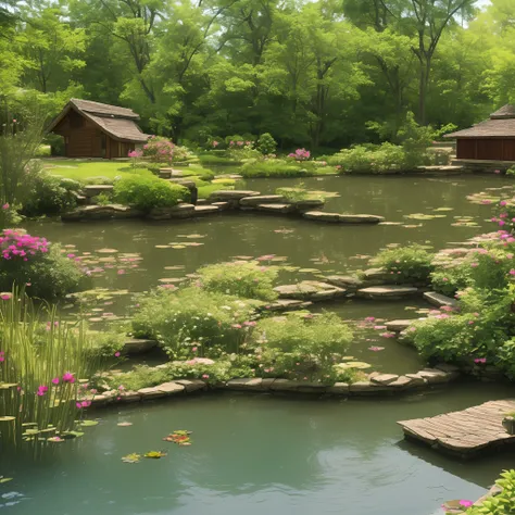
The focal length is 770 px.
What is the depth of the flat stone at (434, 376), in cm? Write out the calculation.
Edge pixels: (417, 373), (451, 374)
Actual size ~ 33.8 cm
Apparent size = sqrt((451 - 417)**2 + (374 - 373)**2) = 34 px
Distance from the camera = focal length * actual size / apparent size = 770 * 33.8 / 34 = 765.5 cm
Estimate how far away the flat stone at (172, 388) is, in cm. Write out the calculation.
Edge pixels: (160, 390), (184, 386)
Actual size ~ 23.8 cm
Apparent size = sqrt((184 - 160)**2 + (390 - 386)**2) = 24 px
Distance from the camera = focal length * actual size / apparent size = 770 * 23.8 / 24 = 763.6 cm
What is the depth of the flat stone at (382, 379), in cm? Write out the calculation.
Edge pixels: (370, 379), (397, 379)
Actual size ~ 26.9 cm
Apparent size = 397 - 370 = 27 px
Distance from the camera = focal length * actual size / apparent size = 770 * 26.9 / 27 = 767.1 cm
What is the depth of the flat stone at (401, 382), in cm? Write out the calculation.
Edge pixels: (387, 385), (412, 379)
Actual size ~ 25.1 cm
Apparent size = sqrt((412 - 387)**2 + (385 - 379)**2) = 26 px
Distance from the camera = focal length * actual size / apparent size = 770 * 25.1 / 26 = 743.3 cm
